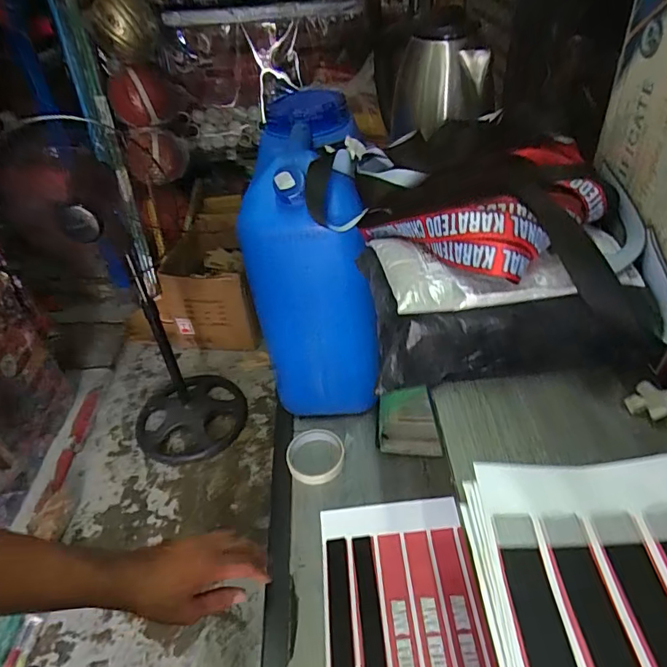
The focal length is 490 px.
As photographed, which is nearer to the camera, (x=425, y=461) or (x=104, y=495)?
(x=425, y=461)

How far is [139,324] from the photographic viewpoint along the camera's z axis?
2.352 metres

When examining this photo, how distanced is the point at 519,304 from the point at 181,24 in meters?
2.454

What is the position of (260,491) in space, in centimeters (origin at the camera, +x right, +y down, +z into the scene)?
(-24.2, 52.6, 162.9)

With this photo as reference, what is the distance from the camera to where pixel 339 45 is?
2131 millimetres

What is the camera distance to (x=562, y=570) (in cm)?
31.0

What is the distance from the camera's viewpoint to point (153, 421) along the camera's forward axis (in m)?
1.876

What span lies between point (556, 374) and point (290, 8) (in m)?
2.059

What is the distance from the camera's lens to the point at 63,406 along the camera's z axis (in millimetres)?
1840

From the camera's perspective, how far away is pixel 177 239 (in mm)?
2218

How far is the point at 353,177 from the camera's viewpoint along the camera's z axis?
1.998ft

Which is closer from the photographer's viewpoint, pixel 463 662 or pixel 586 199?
pixel 586 199

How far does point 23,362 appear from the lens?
173.8cm

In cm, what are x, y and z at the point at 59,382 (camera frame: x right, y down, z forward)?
(-103.8, 18.8, 185.9)

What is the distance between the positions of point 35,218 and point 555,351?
1.677 m

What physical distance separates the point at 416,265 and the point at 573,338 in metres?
0.160

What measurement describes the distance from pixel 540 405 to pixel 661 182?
0.735 feet

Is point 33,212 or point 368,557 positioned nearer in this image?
point 368,557

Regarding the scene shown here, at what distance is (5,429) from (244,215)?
1470 millimetres

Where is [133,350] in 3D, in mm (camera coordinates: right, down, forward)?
(-927, 78, 2271)

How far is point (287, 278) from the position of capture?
652mm

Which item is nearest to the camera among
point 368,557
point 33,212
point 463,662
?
point 463,662

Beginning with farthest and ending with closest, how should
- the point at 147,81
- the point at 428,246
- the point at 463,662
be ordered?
the point at 147,81, the point at 463,662, the point at 428,246
